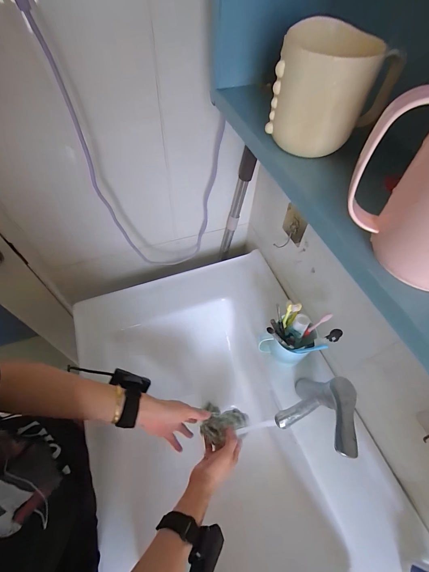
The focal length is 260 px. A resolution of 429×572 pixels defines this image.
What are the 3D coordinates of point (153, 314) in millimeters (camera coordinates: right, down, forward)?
(-143, 68, 619)

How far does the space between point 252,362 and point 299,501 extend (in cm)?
28.1

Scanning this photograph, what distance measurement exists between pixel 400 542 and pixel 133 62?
32.15 inches

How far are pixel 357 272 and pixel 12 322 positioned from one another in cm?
87.0

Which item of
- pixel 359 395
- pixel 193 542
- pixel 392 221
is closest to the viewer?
pixel 392 221

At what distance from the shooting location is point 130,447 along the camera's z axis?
0.578 m

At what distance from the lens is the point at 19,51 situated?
1.074 feet

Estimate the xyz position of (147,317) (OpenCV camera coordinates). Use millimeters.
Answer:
(-156, 74, 615)

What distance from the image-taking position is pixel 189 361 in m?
0.659

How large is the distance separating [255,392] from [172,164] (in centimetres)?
55.7

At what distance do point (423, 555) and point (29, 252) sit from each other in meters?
0.869

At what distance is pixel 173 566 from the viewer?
0.341 meters

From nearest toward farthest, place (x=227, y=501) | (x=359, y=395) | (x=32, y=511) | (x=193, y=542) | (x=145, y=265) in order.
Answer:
1. (x=32, y=511)
2. (x=193, y=542)
3. (x=359, y=395)
4. (x=227, y=501)
5. (x=145, y=265)

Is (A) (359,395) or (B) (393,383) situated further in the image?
(A) (359,395)

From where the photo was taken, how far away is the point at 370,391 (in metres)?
0.433

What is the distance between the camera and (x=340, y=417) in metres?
0.363

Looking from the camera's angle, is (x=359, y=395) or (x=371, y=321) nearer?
(x=371, y=321)

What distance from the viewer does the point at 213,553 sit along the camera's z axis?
1.260 ft

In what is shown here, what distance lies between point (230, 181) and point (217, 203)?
0.071 meters

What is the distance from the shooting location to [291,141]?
23.7cm

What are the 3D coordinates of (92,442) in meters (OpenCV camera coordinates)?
(-0.252, 0.325, 0.545)

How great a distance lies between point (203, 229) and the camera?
0.679 meters

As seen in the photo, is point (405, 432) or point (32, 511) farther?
point (405, 432)
